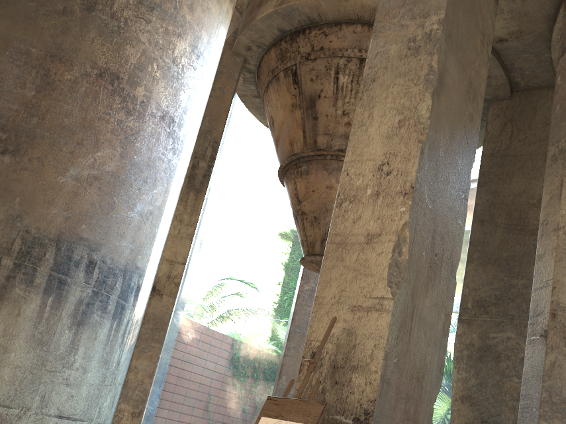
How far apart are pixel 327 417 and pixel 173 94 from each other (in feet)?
28.4

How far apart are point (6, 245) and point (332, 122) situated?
16.9 feet

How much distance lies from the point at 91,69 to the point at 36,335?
4441 mm

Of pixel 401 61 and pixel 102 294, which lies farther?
pixel 102 294

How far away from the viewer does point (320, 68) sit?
767 cm

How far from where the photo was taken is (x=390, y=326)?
12.3 feet

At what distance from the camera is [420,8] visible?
482 centimetres

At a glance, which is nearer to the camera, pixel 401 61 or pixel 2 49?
pixel 401 61

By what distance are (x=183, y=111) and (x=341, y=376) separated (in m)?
8.65

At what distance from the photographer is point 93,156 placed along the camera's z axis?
9743 millimetres

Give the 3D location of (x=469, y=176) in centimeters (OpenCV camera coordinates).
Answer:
(161, -30, 506)

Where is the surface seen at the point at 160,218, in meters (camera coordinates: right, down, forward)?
(-2.32, 0.14, 11.11)

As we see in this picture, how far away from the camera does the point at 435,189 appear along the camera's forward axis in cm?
443

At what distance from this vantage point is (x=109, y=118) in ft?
32.9

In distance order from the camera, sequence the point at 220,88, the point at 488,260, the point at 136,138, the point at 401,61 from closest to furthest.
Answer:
the point at 401,61, the point at 488,260, the point at 220,88, the point at 136,138

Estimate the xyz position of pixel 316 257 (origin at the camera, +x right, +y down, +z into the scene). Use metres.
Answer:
(0.45, 0.61, 7.70)

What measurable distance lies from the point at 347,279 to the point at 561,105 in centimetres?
290

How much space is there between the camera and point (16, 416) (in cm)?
830

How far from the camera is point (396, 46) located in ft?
15.7

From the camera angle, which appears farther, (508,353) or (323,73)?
(323,73)

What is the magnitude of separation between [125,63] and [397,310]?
26.5ft

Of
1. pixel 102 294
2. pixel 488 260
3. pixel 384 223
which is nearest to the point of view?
pixel 384 223

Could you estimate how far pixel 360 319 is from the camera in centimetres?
388
